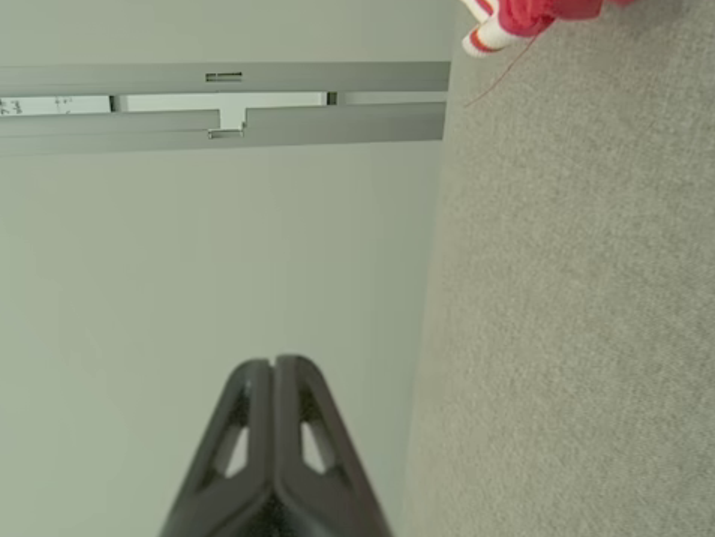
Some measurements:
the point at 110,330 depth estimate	78.9 centimeters
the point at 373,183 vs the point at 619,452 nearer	The point at 619,452
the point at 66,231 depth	73.1 centimeters
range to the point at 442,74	75.4 centimeters
